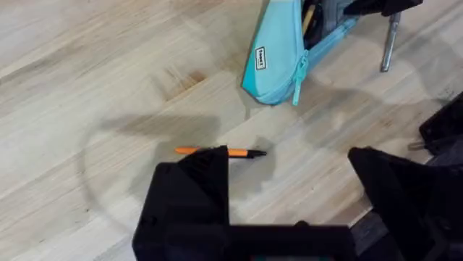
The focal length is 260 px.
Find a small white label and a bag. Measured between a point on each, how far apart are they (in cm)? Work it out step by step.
Small white label: at (261, 59), depth: about 39.8 cm
Bag: at (282, 61), depth: about 37.2 cm
Gap in the image plane: about 2.9 cm
Depth gap = 39.8 - 37.2 = 2.6 cm
Distance = sqrt(gap in the image plane^2 + depth gap^2) = sqrt(2.9^2 + 2.6^2) = 3.9 cm
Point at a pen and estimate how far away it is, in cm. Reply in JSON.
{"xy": [240, 153], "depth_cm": 42.3}
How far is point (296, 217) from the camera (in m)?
0.454
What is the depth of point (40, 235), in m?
0.359
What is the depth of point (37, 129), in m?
0.362
